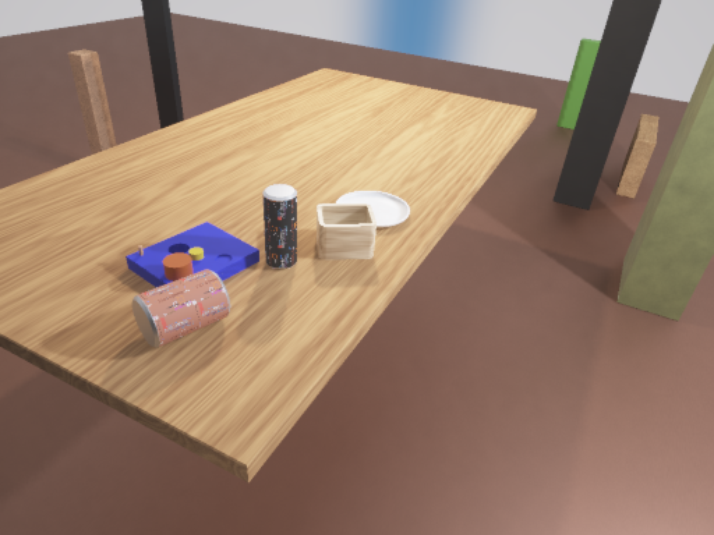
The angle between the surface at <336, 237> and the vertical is 0 deg.
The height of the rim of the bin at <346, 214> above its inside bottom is 2.3 in.
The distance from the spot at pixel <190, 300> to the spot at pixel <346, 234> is 11.6 in.
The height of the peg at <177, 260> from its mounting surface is 1.0 in.
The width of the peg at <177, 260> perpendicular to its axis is 1.6 in.
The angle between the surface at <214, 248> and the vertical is 89 deg.
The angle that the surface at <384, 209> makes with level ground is 1 deg.
